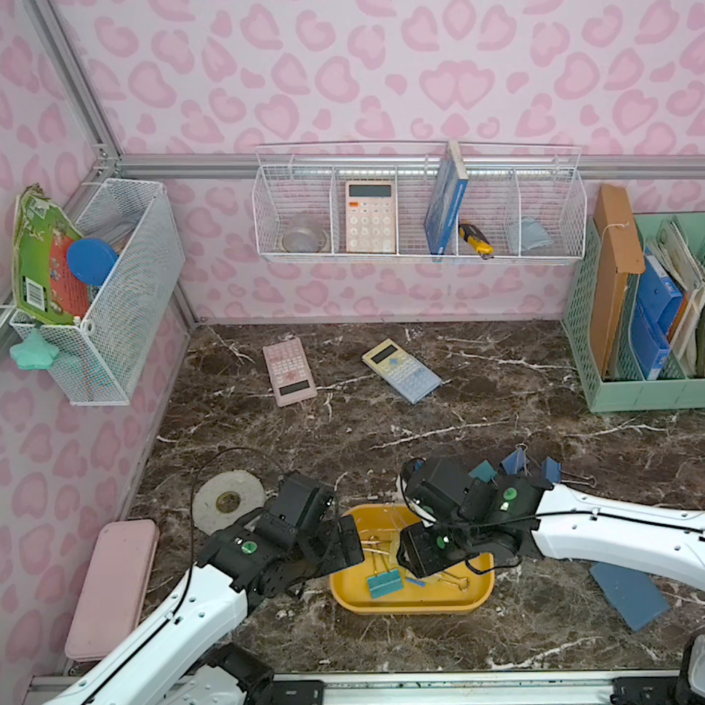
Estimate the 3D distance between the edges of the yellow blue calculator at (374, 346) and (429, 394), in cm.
16.8
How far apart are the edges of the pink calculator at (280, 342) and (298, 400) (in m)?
0.147
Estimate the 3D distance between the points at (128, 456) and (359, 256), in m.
0.588
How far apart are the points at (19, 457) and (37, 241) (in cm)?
30.5
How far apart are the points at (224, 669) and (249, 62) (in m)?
0.870
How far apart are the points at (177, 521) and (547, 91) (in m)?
0.959
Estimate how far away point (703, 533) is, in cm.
47.1
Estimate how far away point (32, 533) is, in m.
0.791
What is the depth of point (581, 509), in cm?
54.1
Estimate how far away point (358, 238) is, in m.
0.970
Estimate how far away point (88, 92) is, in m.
0.861
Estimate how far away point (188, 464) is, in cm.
100.7
